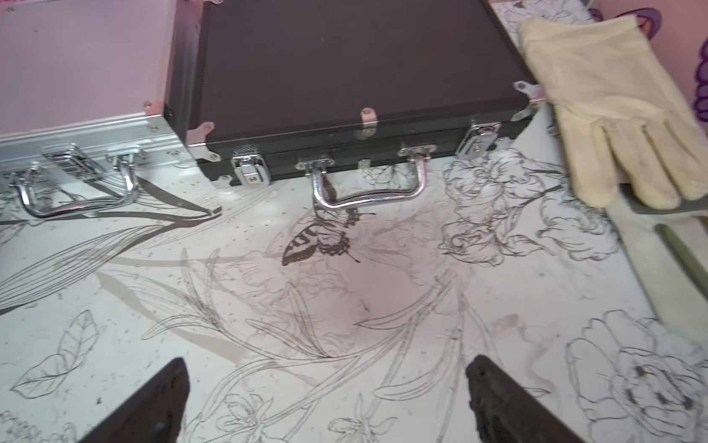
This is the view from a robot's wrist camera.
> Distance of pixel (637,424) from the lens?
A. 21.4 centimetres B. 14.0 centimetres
A
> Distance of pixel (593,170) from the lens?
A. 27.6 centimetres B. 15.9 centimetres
A
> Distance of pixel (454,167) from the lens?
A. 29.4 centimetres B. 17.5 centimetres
A
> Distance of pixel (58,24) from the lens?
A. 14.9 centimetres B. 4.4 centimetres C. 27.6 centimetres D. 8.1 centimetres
C
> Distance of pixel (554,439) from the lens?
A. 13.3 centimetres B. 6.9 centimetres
B
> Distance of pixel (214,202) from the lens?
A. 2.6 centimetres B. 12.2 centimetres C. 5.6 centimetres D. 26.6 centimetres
D
